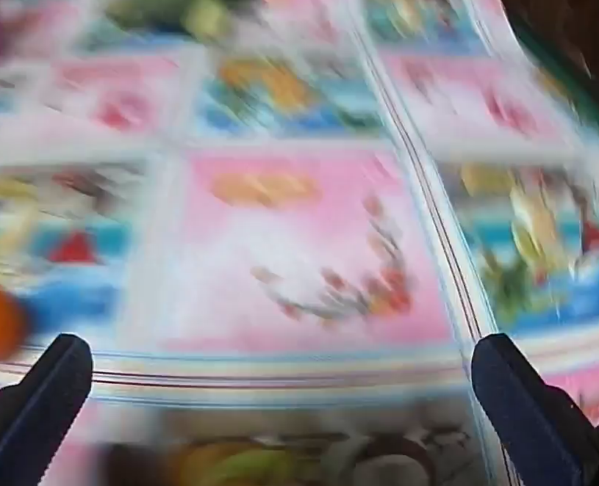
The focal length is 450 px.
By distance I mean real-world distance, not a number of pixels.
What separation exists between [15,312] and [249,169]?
0.496 ft

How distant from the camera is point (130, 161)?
0.26 meters

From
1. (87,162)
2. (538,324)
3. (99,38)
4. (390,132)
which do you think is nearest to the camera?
(538,324)

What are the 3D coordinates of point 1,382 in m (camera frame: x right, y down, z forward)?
(-0.127, 0.063, 0.158)

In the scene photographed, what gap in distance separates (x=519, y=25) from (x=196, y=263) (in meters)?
0.49

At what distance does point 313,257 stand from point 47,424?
6.09 inches

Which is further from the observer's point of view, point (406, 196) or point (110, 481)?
point (406, 196)

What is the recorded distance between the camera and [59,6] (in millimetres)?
435

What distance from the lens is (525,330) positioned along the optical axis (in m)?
0.19

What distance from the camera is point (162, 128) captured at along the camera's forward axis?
0.29 m

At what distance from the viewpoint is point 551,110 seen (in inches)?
13.38

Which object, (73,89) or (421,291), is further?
(73,89)

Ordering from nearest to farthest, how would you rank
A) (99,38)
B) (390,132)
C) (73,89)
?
(390,132) < (73,89) < (99,38)

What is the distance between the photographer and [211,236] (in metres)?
0.22

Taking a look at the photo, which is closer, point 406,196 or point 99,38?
point 406,196

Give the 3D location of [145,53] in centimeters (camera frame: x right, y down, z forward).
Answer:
(-14.1, -17.3, 37.2)

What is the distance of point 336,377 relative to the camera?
175 millimetres

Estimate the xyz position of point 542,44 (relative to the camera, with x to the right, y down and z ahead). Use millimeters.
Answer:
(285, -223, 431)

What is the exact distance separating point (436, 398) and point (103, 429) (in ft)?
0.43

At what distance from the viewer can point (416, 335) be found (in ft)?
0.62

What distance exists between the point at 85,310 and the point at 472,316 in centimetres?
17.6

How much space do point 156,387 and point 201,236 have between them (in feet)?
0.27

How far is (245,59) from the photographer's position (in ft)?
1.19
